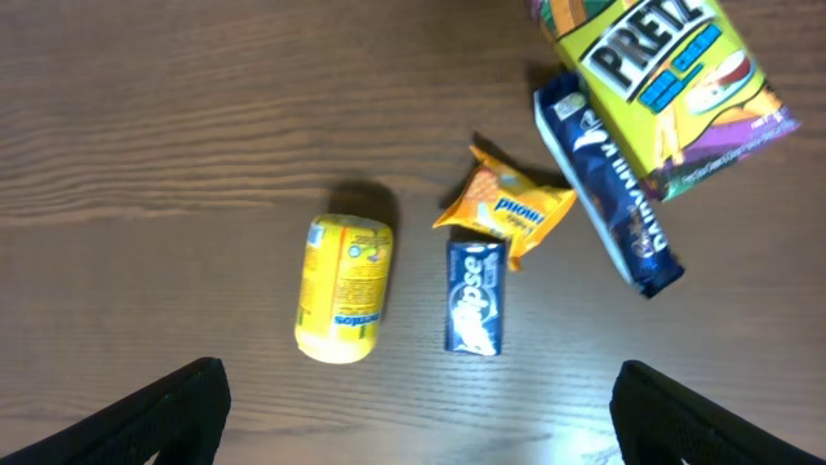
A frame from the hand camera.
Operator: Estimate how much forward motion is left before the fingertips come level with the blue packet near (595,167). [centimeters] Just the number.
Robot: 17.5
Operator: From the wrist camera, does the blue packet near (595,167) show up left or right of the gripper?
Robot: right
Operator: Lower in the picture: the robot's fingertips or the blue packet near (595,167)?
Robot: the robot's fingertips
